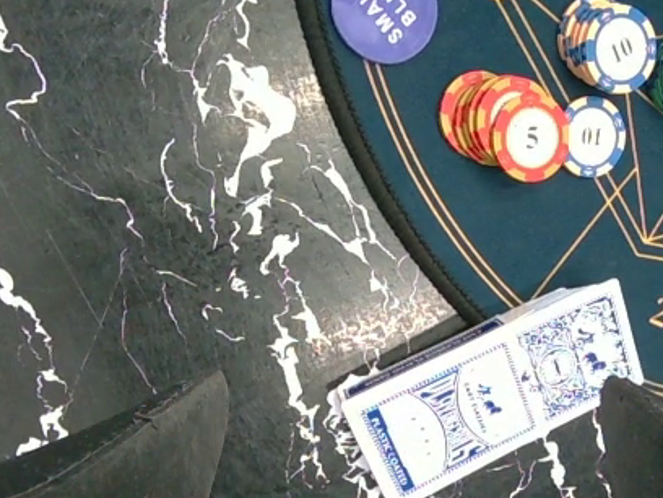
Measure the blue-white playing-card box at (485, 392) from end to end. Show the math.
Actual size ≈ 14.8 cm
Endpoints: (363, 452), (628, 324)
Size in pixels = √((628 − 363)² + (452 − 324)²) = 294 px
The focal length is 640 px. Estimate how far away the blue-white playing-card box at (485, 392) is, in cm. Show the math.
Distance = focal length × actual size / size in pixels = 640 × 14.8 / 294 = 32.2 cm
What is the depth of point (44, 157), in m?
0.257
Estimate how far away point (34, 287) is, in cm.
26.5
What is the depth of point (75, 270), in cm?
26.9
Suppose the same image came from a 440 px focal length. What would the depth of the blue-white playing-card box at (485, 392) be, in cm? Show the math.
Distance = focal length × actual size / size in pixels = 440 × 14.8 / 294 = 22.1 cm
